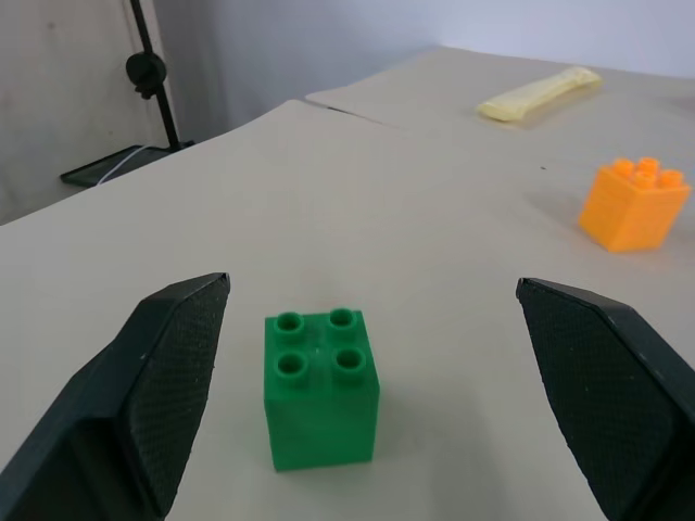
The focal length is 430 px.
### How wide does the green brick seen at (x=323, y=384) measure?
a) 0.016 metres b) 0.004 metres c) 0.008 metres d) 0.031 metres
d

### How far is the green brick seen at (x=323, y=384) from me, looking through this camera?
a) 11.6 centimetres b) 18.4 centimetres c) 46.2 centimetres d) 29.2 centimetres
a

